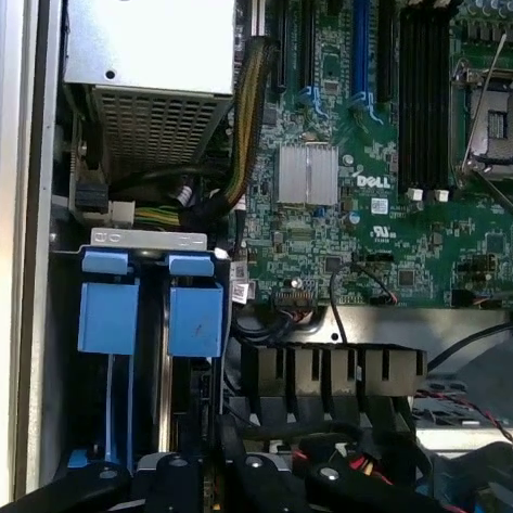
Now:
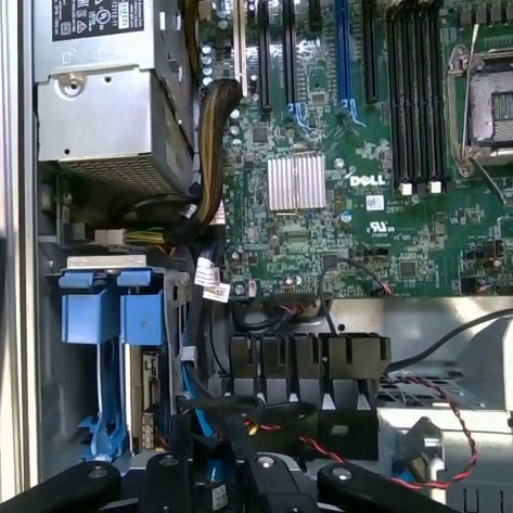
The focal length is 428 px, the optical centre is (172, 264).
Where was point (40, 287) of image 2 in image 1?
[52, 269]
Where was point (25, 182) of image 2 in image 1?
[45, 108]
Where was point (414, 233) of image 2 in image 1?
[414, 241]
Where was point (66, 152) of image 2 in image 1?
[109, 75]
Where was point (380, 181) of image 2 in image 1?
[385, 184]
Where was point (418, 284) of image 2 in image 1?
[414, 294]
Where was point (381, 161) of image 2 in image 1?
[387, 163]
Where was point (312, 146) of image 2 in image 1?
[323, 138]
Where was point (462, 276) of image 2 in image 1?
[453, 287]
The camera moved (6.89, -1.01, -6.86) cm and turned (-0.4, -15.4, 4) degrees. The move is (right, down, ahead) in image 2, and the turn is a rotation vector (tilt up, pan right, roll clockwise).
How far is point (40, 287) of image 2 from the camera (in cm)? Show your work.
Match in image 1: (52, 269)
Lens distortion: small
Without the rotation = (52, 269) rotated by (0.4, 15.4, -4) degrees = (170, 270)
Shift in x = 170 − 40 = 130 px
Pixels from centre = 170 − 172 = -2 px
Depth = (focal length × move right − pixels from centre × move ahead) ÷ shift = (428 × 6.89 − (-2) × (-6.86)) ÷ 130 = (2948.92 − 13.72) ÷ 130 = 2935.2 ÷ 130 = 22.6 cm
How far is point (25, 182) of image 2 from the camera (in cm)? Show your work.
Match in image 1: (45, 108)
Lens distortion: small
Without the rotation = (45, 108) rotated by (0.4, 15.4, -4) degrees = (153, 117)
Shift in x = 153 − 25 = 128 px
Pixels from centre = 153 − 172 = -19 px
Depth = (focal length × move right − pixels from centre × move ahead) ÷ shift = (428 × 6.89 − (-19) × (-6.86)) ÷ 128 = (2948.92 − 130.34) ÷ 128 = 2818.58 ÷ 128 = 22.0 cm
